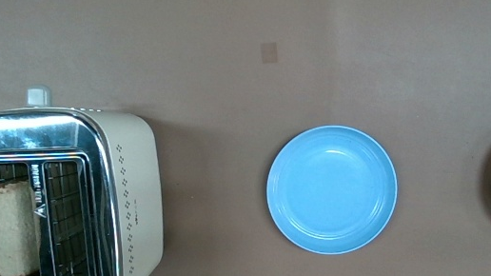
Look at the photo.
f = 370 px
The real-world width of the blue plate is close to 19.8 cm.
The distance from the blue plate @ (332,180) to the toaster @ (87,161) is 34.0 cm.
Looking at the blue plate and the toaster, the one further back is the blue plate.
